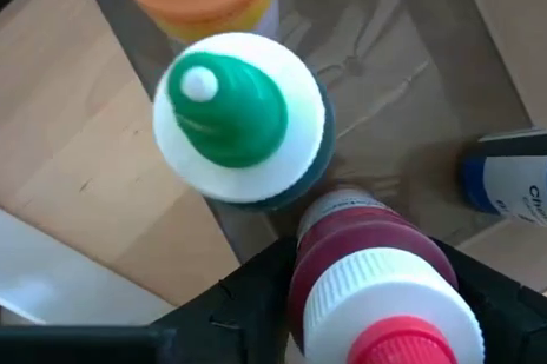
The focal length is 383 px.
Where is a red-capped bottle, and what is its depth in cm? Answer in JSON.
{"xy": [378, 300], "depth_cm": 5.7}
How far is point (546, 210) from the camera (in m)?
0.109
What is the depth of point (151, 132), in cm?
15.2
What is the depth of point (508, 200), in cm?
12.7
